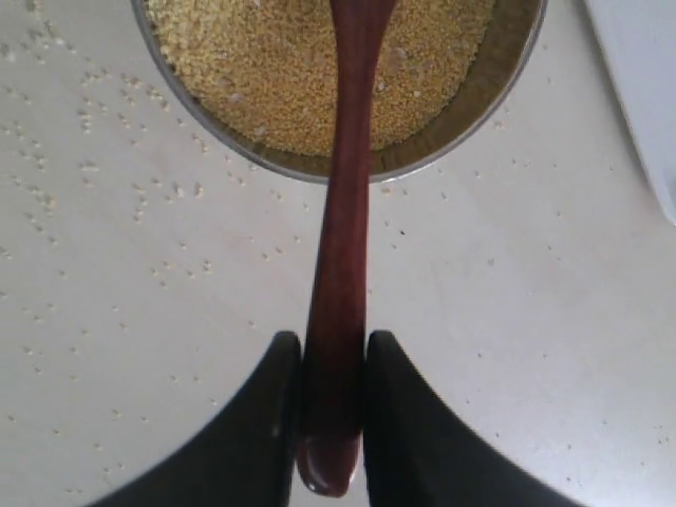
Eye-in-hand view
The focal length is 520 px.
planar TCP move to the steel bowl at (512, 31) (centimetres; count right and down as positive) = +7, -7
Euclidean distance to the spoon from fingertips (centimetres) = 2
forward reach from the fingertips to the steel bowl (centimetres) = 10
